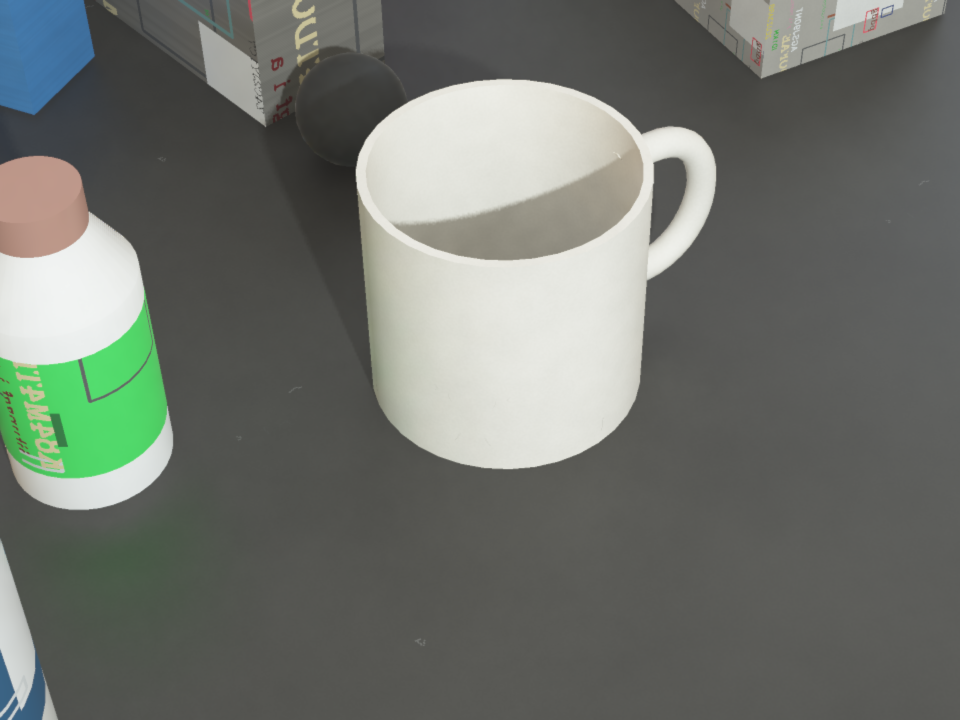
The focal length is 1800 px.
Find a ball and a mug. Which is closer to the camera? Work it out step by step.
Ball: pixel (345, 104), depth: about 66.2 cm
Mug: pixel (523, 322), depth: about 53.6 cm
Depths: 53.6 < 66.2
Answer: mug
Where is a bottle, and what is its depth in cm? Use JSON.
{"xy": [74, 346], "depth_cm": 52.4}
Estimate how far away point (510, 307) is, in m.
0.531
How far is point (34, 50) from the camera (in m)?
0.705
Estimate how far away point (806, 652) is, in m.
0.529
